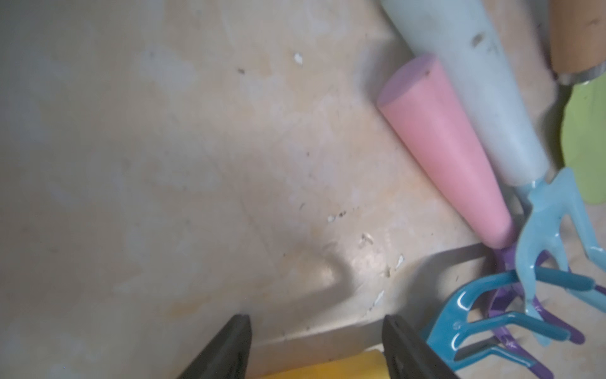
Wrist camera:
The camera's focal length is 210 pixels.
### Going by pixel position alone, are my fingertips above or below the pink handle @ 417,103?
below

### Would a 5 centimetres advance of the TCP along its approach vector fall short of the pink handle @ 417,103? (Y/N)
N

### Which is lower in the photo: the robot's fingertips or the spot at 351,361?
the spot at 351,361

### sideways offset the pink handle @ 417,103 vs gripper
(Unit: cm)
right 4

